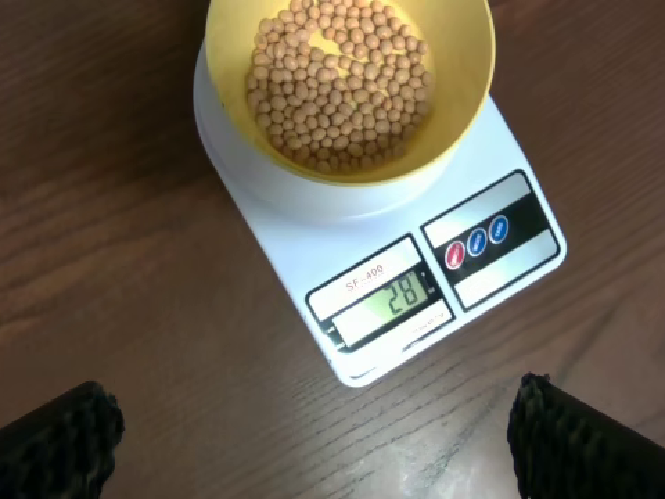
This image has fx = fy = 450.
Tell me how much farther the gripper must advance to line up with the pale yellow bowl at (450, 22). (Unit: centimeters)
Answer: 15.7 cm
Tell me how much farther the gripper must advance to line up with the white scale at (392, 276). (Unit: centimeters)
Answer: 14.3 cm
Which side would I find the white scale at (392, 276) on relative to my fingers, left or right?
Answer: right
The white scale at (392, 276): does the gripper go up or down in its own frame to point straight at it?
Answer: down
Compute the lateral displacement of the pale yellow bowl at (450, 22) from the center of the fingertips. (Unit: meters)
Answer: right 0.061 m
